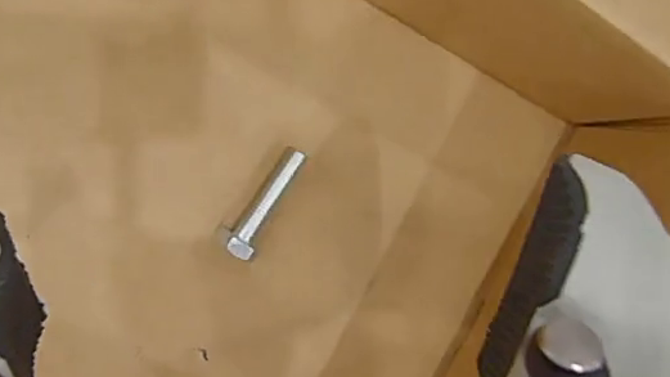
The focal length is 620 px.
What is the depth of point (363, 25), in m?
0.211
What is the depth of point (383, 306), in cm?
22.6
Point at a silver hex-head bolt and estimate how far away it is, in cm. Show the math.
Position in the image: (262, 206)
Endpoints: (231, 254), (287, 149)
Apparent span = sqrt((287 - 231)^2 + (254 - 149)^2) = 119 px
Physical span ≈ 3.9 cm
Depth = focal length * physical span / apparent span = 620 * 3.9 / 119 = 20.3 cm
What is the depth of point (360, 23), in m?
0.210
